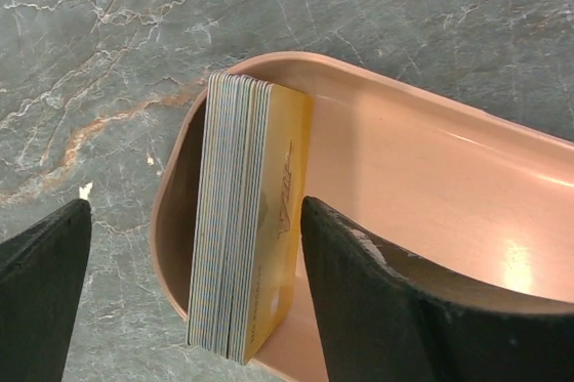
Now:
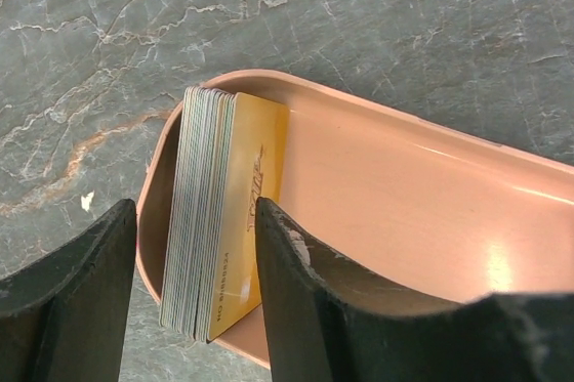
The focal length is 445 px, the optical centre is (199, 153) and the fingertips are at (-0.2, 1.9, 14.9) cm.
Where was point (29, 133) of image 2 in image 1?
[24, 119]
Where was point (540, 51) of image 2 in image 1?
out of view
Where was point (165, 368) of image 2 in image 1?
[166, 369]
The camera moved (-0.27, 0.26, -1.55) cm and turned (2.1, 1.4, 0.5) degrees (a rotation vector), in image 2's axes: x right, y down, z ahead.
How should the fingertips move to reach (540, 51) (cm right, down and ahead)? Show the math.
Same point in image 1: out of view, so can't triangulate
Depth by eye: about 16.7 cm
Right of the camera: about 13.0 cm
Down from the camera: about -3.9 cm
Offset = (right, down, depth) - fingertips = (13.0, -3.9, 16.7) - (-0.2, 1.9, 14.9) = (13.2, -5.8, 1.8) cm
Is that point where the fingertips would close? no
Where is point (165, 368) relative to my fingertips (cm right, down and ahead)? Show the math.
Same point in image 1: (166, 369)
Lens distortion: small
With the camera's turn undone = (166, 369) rotated by (-2.1, -1.4, -0.5) degrees = (156, 390)
Disparity in y = 390 - 368 = 22 px
Pixels from centre = 390 - 153 = 237 px
Depth = (focal length * move down - pixels from centre * move ahead) / disparity = (445 * 0.26 - 237 * (-1.55)) / 22 = (115.7 - (-367.35)) / 22 = 483.05 / 22 = 22.0 cm
Right of the camera = (x - centre x) * depth / focal length = (165 - 199) * 22.0 / 445 = -1.7 cm
Down from the camera = (y - centre y) * depth / focal length = (368 - 153) * 22.0 / 445 = 10.6 cm
Offset = (right, down, depth) - fingertips = (-1.7, 10.6, 22.0) - (-0.2, 1.9, 14.9) = (-1.5, 8.7, 7.1) cm
Is that point where the fingertips would close? no
